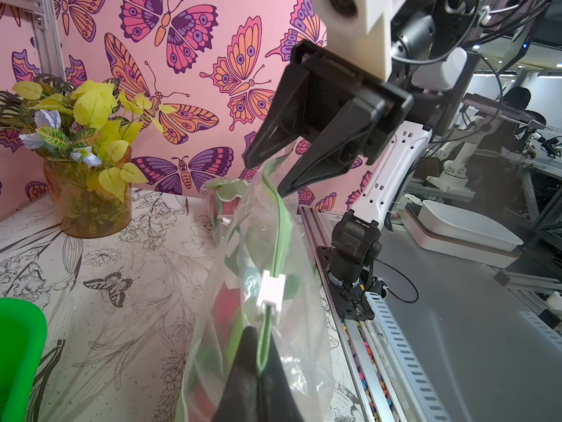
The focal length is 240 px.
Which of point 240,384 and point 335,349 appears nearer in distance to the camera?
point 240,384

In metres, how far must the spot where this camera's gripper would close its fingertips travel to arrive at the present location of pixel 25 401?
0.246

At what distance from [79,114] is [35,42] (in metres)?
0.341

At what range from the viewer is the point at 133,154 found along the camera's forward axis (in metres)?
0.680

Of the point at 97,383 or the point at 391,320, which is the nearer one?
the point at 97,383

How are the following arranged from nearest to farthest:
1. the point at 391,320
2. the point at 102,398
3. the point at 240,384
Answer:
1. the point at 240,384
2. the point at 102,398
3. the point at 391,320

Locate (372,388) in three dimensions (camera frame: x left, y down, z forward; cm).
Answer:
(-13.4, 24.8, 37.5)

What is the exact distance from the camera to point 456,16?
243 millimetres

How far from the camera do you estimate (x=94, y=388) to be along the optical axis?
0.903ft

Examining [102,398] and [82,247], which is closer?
[102,398]

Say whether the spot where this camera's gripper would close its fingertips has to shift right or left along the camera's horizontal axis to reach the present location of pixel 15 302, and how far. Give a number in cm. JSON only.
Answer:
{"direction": "left", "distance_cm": 29.0}

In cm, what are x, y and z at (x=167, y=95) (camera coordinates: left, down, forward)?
(31.4, -29.8, 61.7)

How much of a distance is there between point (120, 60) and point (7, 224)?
0.444 metres

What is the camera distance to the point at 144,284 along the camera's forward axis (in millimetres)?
418

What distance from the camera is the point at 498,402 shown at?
41.1cm

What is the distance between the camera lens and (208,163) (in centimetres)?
71.6

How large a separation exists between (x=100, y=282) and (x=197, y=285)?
16.8 centimetres

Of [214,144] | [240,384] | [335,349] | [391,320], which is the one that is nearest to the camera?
[240,384]

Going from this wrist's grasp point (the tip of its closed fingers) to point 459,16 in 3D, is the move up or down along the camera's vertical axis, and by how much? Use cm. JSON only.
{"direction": "up", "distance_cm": 22.5}

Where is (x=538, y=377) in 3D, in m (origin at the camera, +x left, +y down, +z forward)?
(-0.449, 0.273, 0.471)

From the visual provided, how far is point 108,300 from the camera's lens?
0.374m

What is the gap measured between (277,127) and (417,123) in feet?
1.273

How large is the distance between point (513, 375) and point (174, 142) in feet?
2.893

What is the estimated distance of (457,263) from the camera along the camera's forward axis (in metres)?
0.745

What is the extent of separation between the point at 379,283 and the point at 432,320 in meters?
0.113

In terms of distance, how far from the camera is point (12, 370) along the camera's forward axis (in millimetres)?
247

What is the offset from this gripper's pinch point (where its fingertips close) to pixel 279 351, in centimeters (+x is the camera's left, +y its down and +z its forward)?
(-0.8, -0.5, -1.6)
